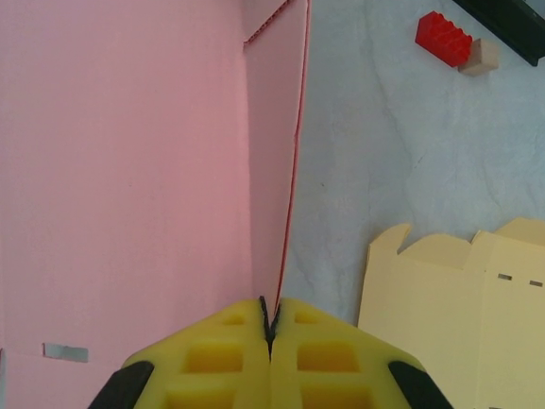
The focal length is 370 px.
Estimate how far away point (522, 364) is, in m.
0.419
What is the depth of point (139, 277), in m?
0.136
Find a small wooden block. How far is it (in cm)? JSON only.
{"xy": [483, 59], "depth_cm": 41.2}
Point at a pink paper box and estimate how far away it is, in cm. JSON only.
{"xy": [134, 83], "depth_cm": 14.5}
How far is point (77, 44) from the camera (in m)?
0.143
